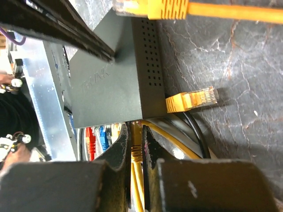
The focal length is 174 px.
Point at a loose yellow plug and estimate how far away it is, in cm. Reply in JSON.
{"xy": [192, 98], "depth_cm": 12.1}
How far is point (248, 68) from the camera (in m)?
0.103
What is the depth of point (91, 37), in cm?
12.0
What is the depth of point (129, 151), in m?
0.094
